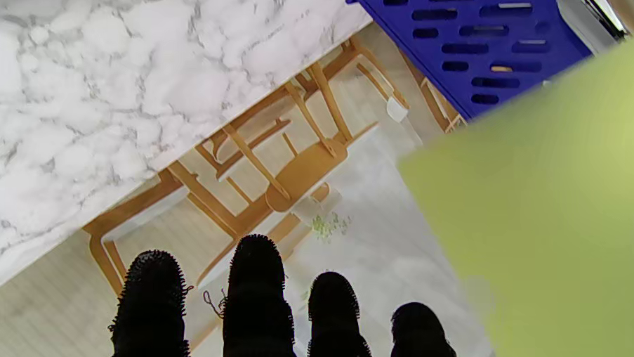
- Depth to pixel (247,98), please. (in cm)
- The depth is 46.1 cm.
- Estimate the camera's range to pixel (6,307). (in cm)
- Its depth is about 44.2 cm.
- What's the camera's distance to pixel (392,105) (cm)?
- Approximately 72.1 cm.
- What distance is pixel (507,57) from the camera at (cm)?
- Estimated at 36.1 cm.
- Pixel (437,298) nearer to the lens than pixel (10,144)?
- no
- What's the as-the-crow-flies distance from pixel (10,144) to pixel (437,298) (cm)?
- Looks like 59.5 cm.
